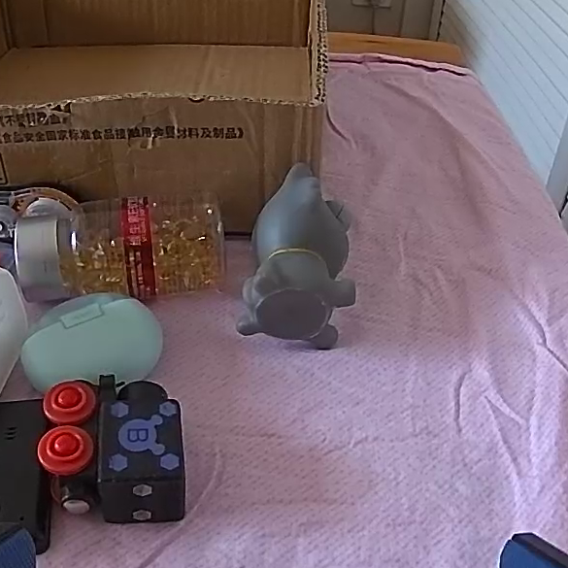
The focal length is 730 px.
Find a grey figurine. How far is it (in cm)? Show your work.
Pixel: (291, 299)
Edges: (290, 340), (319, 181)
Size in the image = sqrt((319 - 290)^2 + (340 - 181)^2) = 162 px
Real size ≈ 6.9 cm
Depth = focal length * real size / size in the image = 730 * 6.9 / 162 = 31.1 cm
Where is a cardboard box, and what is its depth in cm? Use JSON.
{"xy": [102, 106], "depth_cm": 30.3}
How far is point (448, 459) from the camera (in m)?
0.275
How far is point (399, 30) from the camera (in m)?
1.405
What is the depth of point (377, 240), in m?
0.367
